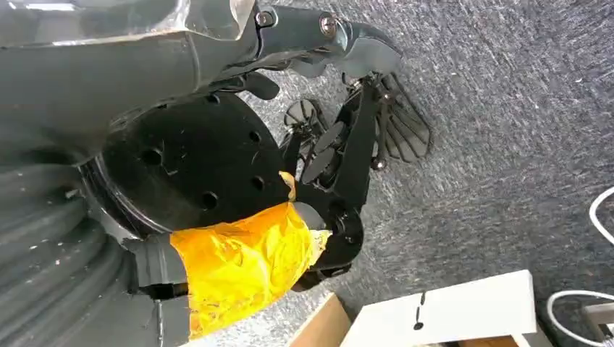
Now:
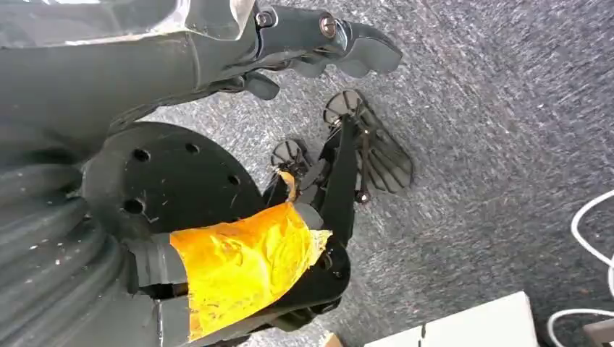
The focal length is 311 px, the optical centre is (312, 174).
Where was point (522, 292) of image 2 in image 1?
[526, 270]
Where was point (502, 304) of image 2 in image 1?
[503, 280]
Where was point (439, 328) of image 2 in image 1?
[437, 298]
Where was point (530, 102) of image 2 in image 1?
[567, 76]
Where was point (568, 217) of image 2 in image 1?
[588, 200]
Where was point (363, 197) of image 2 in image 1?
[379, 164]
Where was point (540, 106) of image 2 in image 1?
[578, 81]
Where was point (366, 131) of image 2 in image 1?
[385, 96]
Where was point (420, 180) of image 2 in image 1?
[436, 151]
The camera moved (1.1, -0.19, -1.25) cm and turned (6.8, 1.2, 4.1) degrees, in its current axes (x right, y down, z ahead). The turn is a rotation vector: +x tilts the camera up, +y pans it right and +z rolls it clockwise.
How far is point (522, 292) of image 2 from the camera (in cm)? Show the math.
Match in image 1: (526, 270)
Lens distortion: small
With the camera's turn undone = (526, 270) rotated by (-6.8, -1.2, -4.1) degrees = (533, 294)
Shift in x = 533 - 522 = 11 px
Pixels from centre = 533 - 312 = 221 px
Depth = (focal length * move right - pixels from centre * move ahead) / shift = (311 * 1.1 - 221 * (-1.25)) / 11 = (342.1 - (-276.25)) / 11 = 618.35 / 11 = 56.2 cm
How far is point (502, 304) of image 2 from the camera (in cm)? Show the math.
Match in image 1: (503, 280)
Lens distortion: small
With the camera's turn undone = (503, 280) rotated by (-6.8, -1.2, -4.1) degrees = (511, 307)
Shift in x = 511 - 502 = 9 px, too small to triangulate
Depth ≈ 56.7 cm
